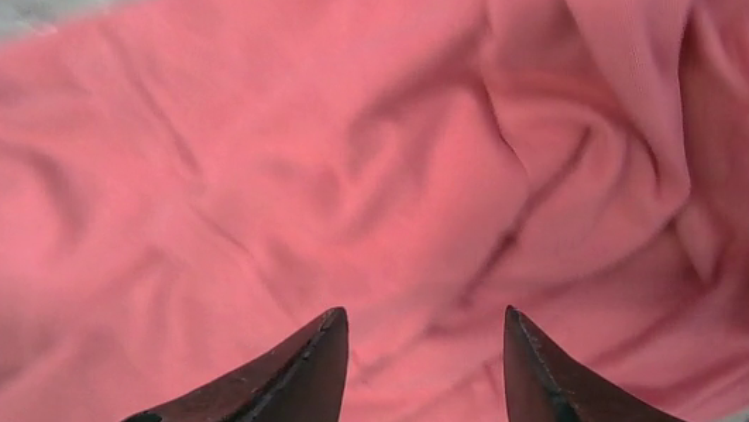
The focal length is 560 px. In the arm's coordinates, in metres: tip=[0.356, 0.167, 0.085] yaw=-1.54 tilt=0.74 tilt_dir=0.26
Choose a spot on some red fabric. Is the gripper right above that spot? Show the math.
Red fabric: at (598, 124)
Spot straight below the gripper: (465, 276)
Error right in the image: about 0.048 m
Error up in the image: about 0.057 m
Image right, in the arm's axes = (cos(yaw), sin(yaw)) = (cos(-1.54), sin(-1.54)) = (0.031, -1.000)
Image up, in the arm's axes = (-sin(yaw), cos(yaw)) = (1.000, 0.031)
Move = error right * image right + error up * image up = 0.048 * (0.031, -1.000) + 0.057 * (1.000, 0.031) = (0.058, -0.046) m
Goal = tip + move = (0.356, 0.167) + (0.058, -0.046) = (0.414, 0.121) m
Length of the move = sqrt(0.058^2 + (-0.046)^2) = 0.074 m
Lined up (within 0.02 m)? 0.074 >= 0.02, so no
